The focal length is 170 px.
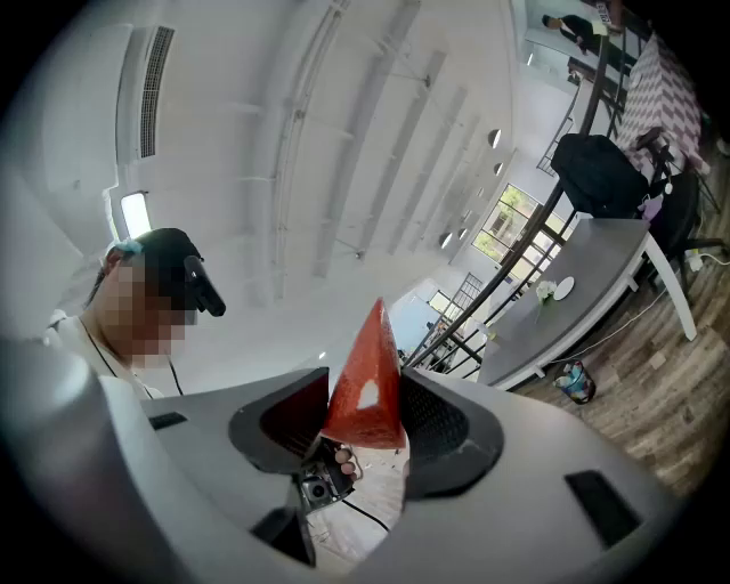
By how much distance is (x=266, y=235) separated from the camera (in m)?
1.97

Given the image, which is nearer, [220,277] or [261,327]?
[220,277]

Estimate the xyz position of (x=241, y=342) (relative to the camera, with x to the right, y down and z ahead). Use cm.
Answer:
(-205.9, 92.9, 241.8)

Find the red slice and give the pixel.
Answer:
(366,381)

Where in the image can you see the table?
(572, 302)

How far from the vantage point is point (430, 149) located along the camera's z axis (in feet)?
11.38

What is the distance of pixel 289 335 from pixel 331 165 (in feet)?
9.60

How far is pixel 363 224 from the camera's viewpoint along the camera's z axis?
12.074 feet

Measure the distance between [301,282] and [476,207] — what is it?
6.94 metres

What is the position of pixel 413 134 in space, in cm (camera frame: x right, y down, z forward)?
(96.1, -306.9, 271.6)

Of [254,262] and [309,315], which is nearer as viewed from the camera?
[254,262]

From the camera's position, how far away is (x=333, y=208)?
108.35 inches

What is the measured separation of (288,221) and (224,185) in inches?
34.56

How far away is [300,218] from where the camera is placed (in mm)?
2323

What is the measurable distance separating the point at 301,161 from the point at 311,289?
2376mm

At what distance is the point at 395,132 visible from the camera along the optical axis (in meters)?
2.58

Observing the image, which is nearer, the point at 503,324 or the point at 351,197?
the point at 503,324

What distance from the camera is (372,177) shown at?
9.673 feet

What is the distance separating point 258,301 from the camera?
263.4cm
